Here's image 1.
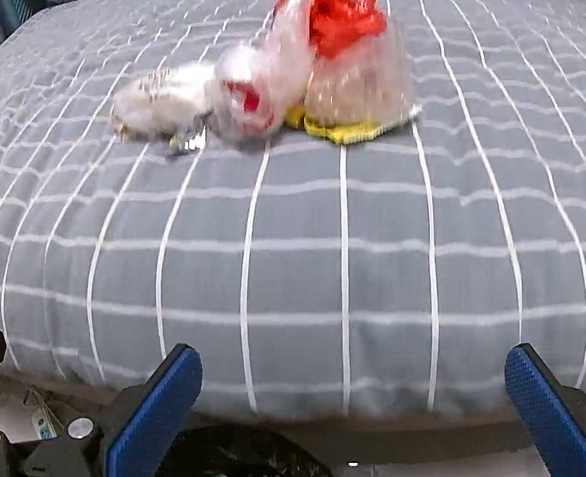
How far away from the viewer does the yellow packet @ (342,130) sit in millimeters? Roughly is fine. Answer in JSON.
{"value_mm": 229}
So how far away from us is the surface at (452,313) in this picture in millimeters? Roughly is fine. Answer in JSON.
{"value_mm": 169}
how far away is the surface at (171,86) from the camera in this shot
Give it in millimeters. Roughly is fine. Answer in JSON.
{"value_mm": 254}
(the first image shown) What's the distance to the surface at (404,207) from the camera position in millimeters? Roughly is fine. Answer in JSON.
{"value_mm": 197}
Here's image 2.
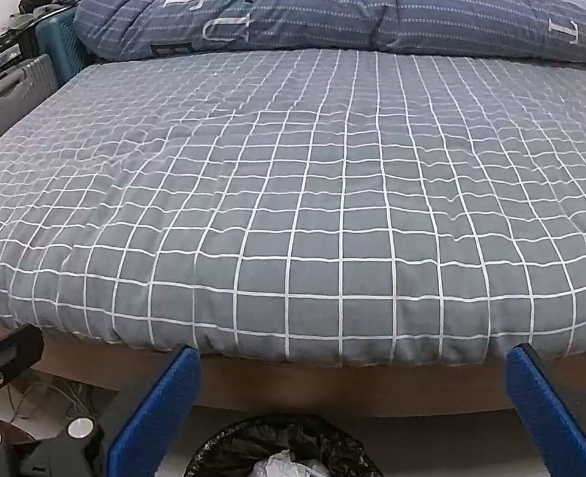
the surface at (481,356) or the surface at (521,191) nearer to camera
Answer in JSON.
{"value": "surface at (481,356)"}
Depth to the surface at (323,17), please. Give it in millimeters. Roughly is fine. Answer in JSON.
{"value_mm": 865}
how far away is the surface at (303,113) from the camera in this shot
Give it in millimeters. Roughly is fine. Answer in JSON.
{"value_mm": 613}
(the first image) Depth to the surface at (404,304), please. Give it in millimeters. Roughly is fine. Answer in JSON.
{"value_mm": 174}
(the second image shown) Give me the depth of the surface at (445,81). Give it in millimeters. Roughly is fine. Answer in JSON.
{"value_mm": 738}
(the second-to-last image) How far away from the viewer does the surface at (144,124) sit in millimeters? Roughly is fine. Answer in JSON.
{"value_mm": 261}
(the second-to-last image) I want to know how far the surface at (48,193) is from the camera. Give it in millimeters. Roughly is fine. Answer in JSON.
{"value_mm": 254}
